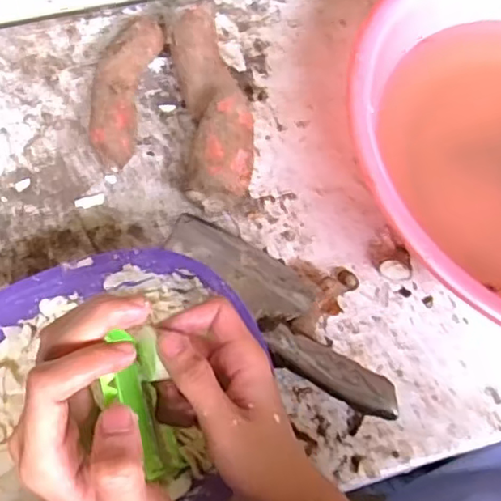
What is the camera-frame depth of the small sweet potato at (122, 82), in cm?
64.5
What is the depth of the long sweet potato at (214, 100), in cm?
63.1
